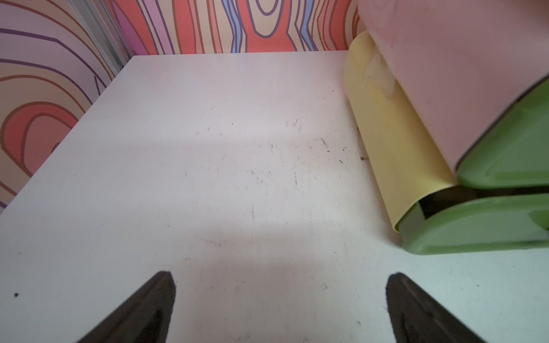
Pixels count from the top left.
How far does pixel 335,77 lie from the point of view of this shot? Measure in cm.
about 32 centimeters
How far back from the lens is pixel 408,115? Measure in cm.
about 15 centimeters
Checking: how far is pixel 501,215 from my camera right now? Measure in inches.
about 5 inches
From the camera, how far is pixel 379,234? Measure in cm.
about 17 centimeters
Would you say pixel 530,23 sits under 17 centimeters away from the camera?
yes
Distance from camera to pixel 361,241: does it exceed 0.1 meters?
yes
